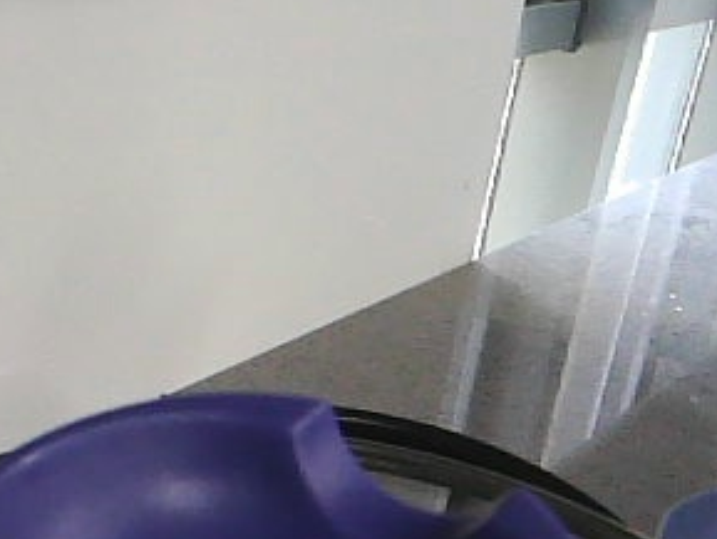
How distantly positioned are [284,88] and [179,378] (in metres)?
0.17

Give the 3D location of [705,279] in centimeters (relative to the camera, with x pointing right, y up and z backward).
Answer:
(26.3, -0.8, -96.2)

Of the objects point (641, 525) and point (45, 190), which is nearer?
point (45, 190)

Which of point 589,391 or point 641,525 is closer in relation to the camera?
point 641,525

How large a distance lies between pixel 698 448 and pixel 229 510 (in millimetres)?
634

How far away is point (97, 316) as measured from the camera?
1.941ft

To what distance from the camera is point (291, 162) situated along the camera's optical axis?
0.69 meters

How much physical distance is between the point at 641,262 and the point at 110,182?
528mm

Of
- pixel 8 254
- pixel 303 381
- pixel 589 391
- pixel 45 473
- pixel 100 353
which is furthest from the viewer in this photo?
pixel 589 391

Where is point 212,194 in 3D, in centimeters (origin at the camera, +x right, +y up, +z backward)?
(-7.6, 3.9, -63.6)

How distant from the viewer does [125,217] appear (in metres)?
0.58

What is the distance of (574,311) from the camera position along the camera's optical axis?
2.814 feet

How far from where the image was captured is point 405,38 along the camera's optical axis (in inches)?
29.42

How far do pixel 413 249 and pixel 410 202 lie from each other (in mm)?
40

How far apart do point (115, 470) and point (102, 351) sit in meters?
0.51

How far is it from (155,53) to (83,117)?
0.164 feet

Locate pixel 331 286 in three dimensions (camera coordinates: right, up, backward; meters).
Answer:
(-0.017, -0.011, -0.773)

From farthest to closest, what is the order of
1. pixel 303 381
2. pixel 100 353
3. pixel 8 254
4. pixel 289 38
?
pixel 303 381, pixel 289 38, pixel 100 353, pixel 8 254

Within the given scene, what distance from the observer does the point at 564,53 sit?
5.648 ft

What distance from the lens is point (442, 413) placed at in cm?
68.9

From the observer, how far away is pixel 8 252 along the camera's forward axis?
20.74 inches

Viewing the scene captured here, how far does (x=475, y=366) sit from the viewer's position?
75.4cm

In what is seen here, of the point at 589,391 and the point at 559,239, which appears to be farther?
the point at 559,239
